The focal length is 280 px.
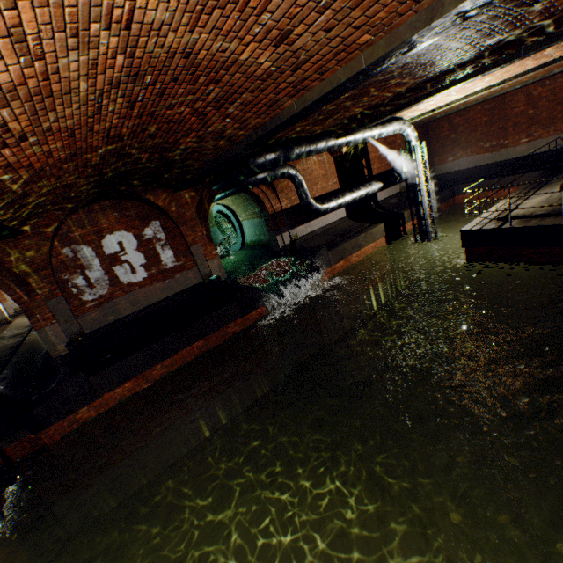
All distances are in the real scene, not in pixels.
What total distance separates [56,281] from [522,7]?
508 inches

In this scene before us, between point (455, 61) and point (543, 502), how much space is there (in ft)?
32.5

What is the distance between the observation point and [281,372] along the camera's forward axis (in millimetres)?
12188

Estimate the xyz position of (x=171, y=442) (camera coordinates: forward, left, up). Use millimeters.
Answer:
(9766, 3799, -5569)

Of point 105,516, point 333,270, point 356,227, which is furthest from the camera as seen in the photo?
point 356,227

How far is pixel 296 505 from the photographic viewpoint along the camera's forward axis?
838cm

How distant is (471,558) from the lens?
6047 millimetres

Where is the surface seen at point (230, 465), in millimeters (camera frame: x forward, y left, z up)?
(9766, 1755, -6393)

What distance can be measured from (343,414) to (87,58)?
38.0 feet

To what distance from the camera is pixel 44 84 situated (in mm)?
2404

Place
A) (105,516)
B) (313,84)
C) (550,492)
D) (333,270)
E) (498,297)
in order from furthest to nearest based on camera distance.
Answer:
(333,270) → (498,297) → (105,516) → (550,492) → (313,84)

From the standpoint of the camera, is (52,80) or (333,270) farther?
(333,270)

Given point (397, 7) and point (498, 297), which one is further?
point (498, 297)

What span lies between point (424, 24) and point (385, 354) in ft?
40.7

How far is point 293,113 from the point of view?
167 inches

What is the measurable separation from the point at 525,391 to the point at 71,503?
14566 mm

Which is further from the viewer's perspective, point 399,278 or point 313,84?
point 399,278

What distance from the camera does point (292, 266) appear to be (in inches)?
511

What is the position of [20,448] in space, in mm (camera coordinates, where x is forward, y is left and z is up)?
(7633, 7072, -4520)

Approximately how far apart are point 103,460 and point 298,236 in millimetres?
11905

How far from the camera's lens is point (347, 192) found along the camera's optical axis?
519 inches

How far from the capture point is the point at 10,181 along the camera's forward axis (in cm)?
414

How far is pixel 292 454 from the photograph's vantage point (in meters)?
9.78
